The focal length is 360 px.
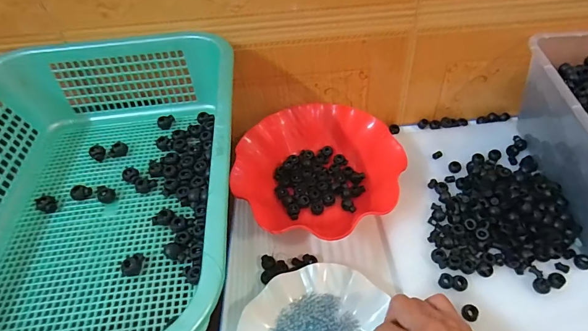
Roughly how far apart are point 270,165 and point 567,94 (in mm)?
386

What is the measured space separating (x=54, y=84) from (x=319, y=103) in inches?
13.90

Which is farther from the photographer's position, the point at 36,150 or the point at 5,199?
the point at 36,150

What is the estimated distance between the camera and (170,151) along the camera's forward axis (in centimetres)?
45.1

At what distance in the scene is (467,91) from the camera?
1.809 ft

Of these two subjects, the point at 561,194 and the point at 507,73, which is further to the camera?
the point at 507,73

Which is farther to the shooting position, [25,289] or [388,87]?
[388,87]

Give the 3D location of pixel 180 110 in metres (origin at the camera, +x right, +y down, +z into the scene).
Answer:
(-0.155, -0.075, 0.510)

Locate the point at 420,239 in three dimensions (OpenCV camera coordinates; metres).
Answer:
(0.163, 0.096, 0.448)

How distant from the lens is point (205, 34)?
45.7 centimetres

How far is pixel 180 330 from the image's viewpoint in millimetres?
224

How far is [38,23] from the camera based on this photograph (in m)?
0.461

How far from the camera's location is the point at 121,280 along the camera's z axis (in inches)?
13.96

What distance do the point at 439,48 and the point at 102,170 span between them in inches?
18.69

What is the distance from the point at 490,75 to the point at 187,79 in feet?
1.457

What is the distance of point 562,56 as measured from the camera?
1.576 feet

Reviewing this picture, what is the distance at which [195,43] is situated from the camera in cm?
45.7

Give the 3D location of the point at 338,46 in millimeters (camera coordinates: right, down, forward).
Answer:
(61, -162, 487)

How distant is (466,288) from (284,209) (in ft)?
0.817

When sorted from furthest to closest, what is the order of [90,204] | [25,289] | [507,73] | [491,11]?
[507,73] → [491,11] → [90,204] → [25,289]

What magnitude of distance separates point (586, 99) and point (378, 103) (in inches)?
10.63

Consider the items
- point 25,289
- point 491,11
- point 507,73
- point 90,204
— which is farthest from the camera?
point 507,73

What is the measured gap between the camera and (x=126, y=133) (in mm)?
491
